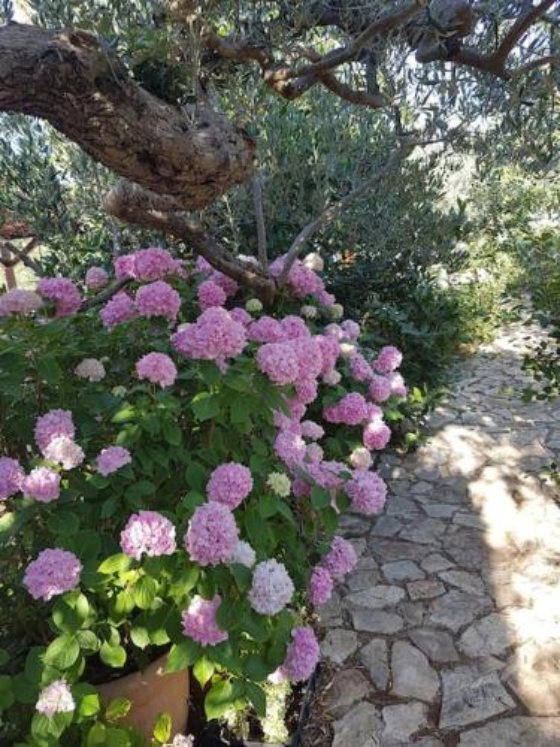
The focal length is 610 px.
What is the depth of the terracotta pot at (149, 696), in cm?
202.3
